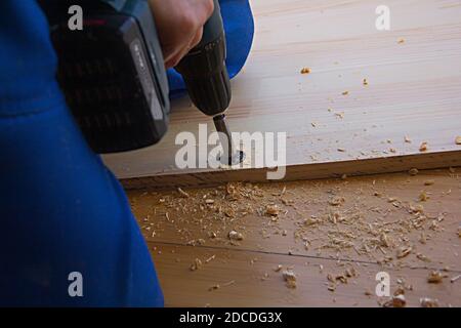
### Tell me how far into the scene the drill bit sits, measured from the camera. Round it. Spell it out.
Eighty-nine centimetres.

